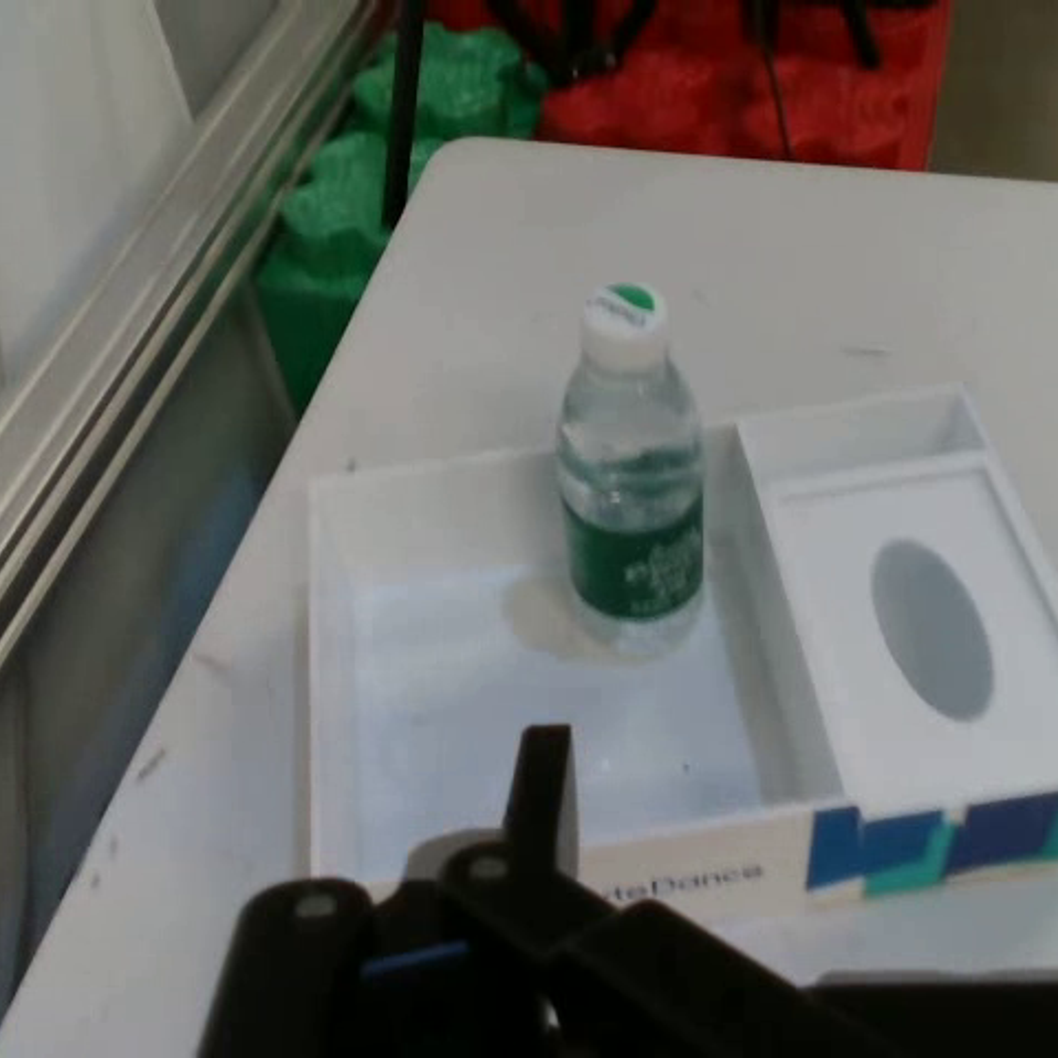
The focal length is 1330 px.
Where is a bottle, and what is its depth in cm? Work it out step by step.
Location: (631, 430)
Endpoints: (558, 469), (702, 469)
Apparent size = 702 - 558 = 144 px
Physical size ≈ 5.8 cm
Depth = focal length · physical size / apparent size = 1330 · 5.8 / 144 = 53.6 cm
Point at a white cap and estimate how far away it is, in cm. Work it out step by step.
Location: (627, 314)
Endpoints: (624, 283), (624, 371)
Apparent size = 371 - 283 = 88 px
Physical size ≈ 3.3 cm
Depth = focal length · physical size / apparent size = 1330 · 3.3 / 88 = 49.9 cm
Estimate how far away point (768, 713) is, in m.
0.591
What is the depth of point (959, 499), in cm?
57.0
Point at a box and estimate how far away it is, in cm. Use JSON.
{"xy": [880, 715], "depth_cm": 50.0}
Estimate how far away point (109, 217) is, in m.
0.893
